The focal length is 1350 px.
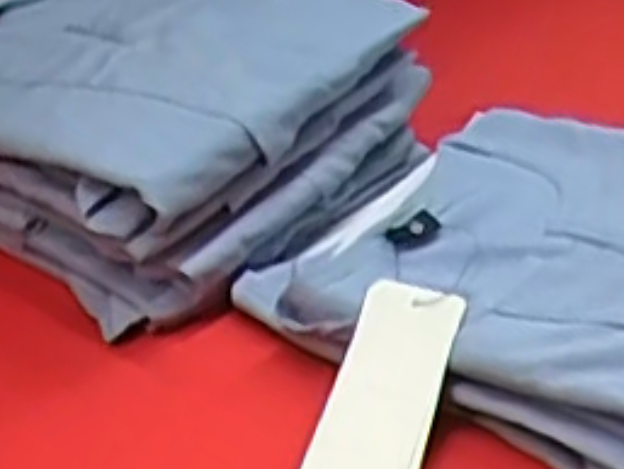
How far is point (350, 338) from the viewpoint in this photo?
638 mm

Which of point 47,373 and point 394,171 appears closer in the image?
point 47,373

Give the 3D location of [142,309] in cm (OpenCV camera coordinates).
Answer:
(-8.2, 3.6, 66.3)

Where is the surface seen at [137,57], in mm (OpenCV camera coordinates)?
(-92, -93, 716)

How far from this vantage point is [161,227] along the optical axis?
25.07 inches

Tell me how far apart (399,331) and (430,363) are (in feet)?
0.07

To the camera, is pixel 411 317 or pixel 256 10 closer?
pixel 411 317

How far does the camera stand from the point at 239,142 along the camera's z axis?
2.148ft

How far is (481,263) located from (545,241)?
34 mm

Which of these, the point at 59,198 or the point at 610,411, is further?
the point at 59,198

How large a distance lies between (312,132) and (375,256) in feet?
0.27

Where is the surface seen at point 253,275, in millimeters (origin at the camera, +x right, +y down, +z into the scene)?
(-29, 21, 686)

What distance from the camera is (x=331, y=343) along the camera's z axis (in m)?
0.65

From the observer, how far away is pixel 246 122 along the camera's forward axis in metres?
0.66

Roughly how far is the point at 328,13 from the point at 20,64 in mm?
172

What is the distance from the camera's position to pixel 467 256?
25.95 inches

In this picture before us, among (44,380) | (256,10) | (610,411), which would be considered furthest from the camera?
(256,10)

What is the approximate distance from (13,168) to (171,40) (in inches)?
4.21

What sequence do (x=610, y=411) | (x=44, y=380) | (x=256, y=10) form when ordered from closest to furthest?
(x=610, y=411) < (x=44, y=380) < (x=256, y=10)

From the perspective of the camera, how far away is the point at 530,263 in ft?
2.14

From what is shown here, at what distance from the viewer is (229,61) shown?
690 millimetres

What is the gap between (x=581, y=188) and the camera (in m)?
0.70

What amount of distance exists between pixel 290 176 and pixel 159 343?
0.361 ft
